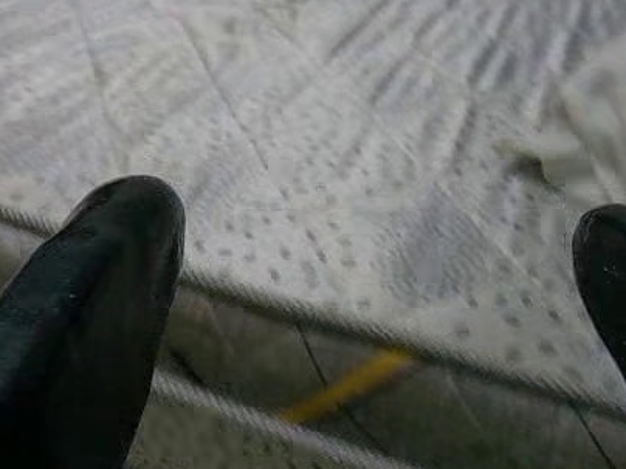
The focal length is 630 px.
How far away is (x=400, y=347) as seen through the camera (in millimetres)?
323

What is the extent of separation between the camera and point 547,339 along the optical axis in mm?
318

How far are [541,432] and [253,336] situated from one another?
0.154 metres

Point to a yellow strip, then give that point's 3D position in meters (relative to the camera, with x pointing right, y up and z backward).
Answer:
(343, 386), at (0.016, -0.078, -0.333)

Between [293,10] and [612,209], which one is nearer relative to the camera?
[612,209]

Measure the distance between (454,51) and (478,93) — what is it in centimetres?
8.9

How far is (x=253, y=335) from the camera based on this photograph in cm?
35.0

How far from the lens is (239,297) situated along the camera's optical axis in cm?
35.2

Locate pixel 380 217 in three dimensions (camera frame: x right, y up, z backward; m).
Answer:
(0.042, 0.011, -0.396)

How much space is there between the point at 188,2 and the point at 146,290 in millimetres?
701

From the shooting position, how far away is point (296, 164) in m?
0.444

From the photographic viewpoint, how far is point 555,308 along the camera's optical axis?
33.3 cm

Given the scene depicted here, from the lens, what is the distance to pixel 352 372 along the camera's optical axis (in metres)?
0.330

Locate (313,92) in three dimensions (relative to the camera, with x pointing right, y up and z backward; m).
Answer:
(0.000, 0.123, -0.533)

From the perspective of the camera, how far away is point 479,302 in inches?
13.34

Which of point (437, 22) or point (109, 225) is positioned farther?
point (437, 22)

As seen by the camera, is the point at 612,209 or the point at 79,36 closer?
the point at 612,209

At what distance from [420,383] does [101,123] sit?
330 mm
